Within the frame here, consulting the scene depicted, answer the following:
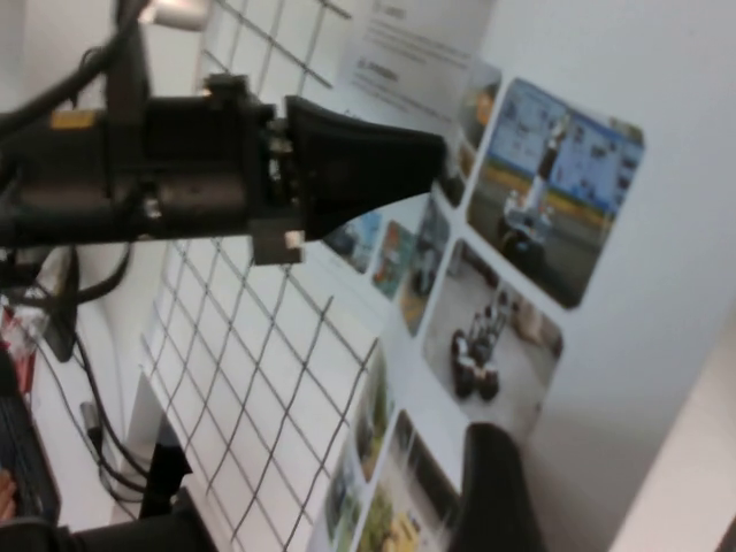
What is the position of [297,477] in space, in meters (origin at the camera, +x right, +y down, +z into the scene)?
(-0.045, 0.123, 0.462)

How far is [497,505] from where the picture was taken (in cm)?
8.9

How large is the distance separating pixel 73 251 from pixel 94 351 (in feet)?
0.446

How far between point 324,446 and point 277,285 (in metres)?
0.115

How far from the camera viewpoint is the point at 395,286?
377 millimetres

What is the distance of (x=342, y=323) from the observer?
1.366ft

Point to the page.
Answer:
(621,288)

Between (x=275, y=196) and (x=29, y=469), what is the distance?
931 mm

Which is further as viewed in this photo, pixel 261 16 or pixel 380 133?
pixel 261 16

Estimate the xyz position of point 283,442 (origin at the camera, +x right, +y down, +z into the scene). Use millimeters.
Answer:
(-56, 103, 474)

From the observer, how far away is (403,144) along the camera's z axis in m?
0.315

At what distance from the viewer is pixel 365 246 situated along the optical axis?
0.399m

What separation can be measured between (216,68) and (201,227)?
0.936 feet

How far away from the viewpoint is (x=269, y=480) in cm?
49.0

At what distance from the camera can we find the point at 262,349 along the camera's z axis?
49.5 centimetres

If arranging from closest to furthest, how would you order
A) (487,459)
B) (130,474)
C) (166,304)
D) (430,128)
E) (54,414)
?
1. (487,459)
2. (430,128)
3. (166,304)
4. (130,474)
5. (54,414)

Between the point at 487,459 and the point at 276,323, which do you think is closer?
the point at 487,459

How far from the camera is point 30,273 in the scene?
0.905 meters
